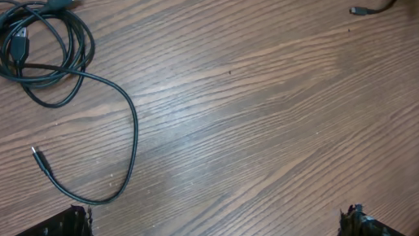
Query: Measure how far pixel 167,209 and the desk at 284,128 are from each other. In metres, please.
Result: 0.193 metres
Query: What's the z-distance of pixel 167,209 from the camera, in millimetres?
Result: 326 millimetres
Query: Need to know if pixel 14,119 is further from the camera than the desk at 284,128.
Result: no
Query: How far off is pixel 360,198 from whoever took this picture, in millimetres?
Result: 383 millimetres
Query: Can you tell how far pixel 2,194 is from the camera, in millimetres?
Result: 294 millimetres
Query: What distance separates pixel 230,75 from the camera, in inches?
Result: 14.5 inches
